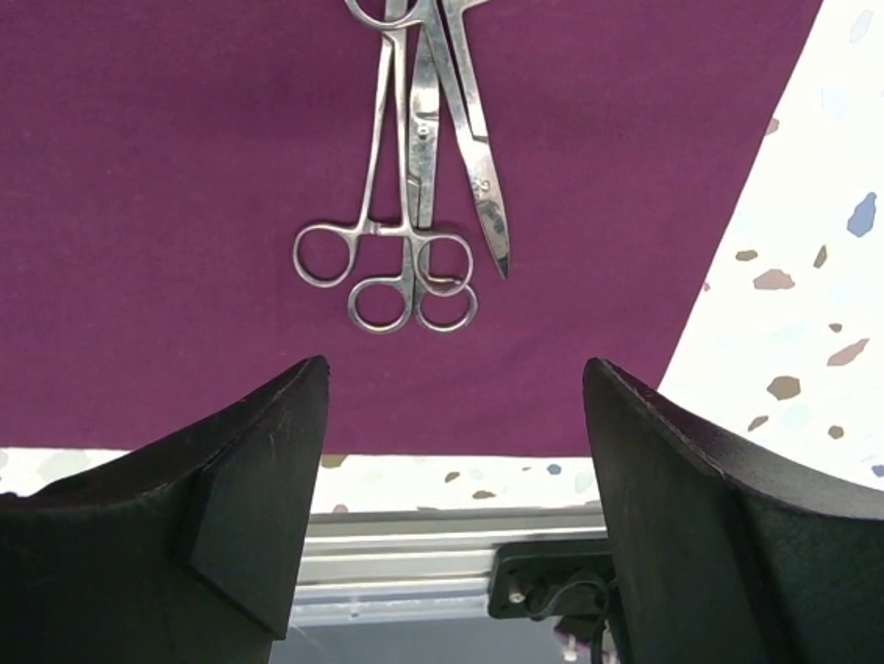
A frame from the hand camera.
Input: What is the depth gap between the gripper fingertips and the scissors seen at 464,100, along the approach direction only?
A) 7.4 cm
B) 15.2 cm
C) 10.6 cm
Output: C) 10.6 cm
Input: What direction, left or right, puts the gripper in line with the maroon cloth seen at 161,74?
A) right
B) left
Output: B) left
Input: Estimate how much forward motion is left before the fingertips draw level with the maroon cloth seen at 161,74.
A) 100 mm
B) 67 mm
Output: A) 100 mm
